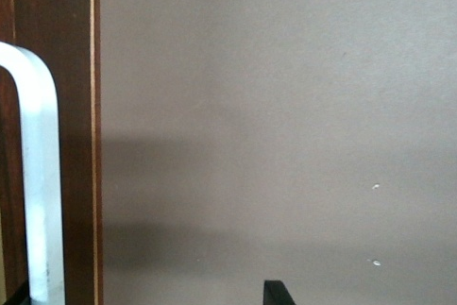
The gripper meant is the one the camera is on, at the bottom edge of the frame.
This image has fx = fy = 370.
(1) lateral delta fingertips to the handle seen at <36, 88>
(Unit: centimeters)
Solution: left by 3.7
